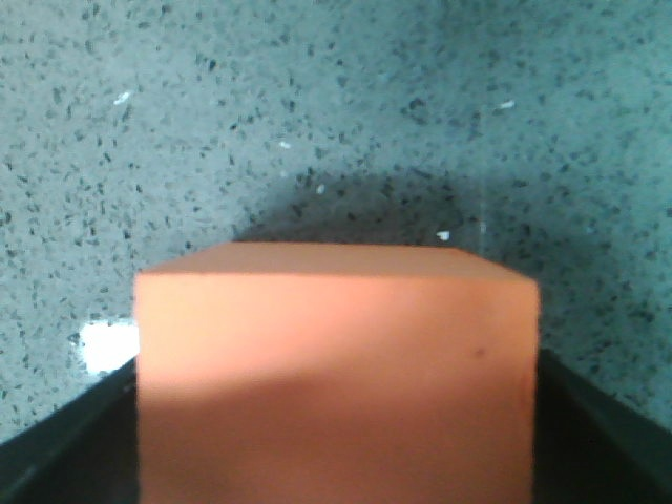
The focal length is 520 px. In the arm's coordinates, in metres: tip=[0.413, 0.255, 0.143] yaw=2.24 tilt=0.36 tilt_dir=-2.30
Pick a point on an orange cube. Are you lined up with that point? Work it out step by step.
Orange cube: at (336, 347)
Going straight down, the gripper lands at: (345, 381)
Gap right in the picture: about 0.002 m
Gap up in the picture: about 0.017 m
Picture right, in the arm's axes = (cos(yaw), sin(yaw)) = (cos(2.24), sin(2.24)) = (-0.620, 0.784)
Picture up, in the arm's axes = (-sin(yaw), cos(yaw)) = (-0.784, -0.620)
Move = gap right * picture right + gap up * picture up = 0.002 * (-0.620, 0.784) + 0.017 * (-0.784, -0.620) = (-0.015, -0.009) m
Goal = tip + move = (0.413, 0.255) + (-0.015, -0.009) = (0.398, 0.246) m
Length of the move = sqrt((-0.015)^2 + (-0.009)^2) = 0.017 m
Lined up (within 0.02 m)? 0.017 < 0.02, so yes
